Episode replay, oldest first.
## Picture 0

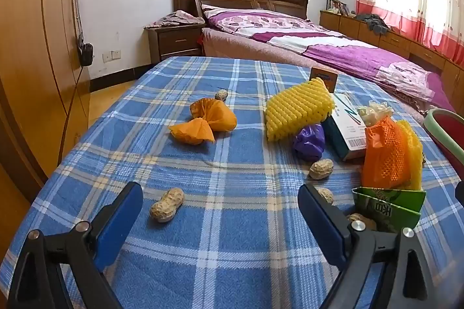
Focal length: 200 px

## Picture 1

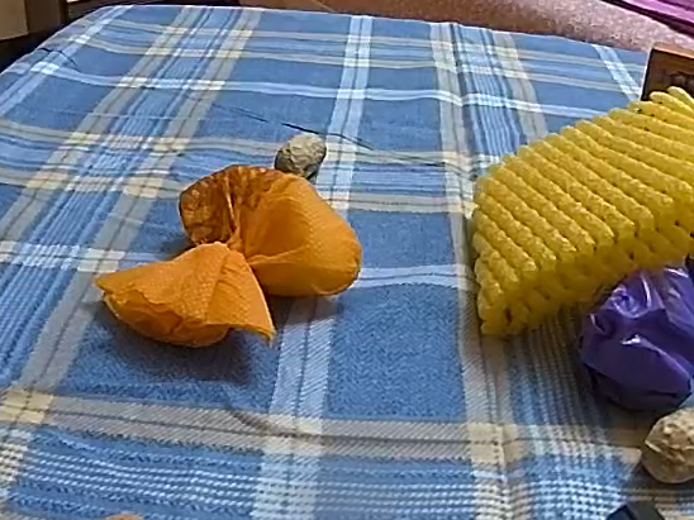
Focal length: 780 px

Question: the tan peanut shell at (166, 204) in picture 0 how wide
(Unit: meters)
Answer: 0.015 m

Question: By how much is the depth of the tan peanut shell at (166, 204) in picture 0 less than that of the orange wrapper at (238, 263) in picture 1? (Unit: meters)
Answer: 0.077 m

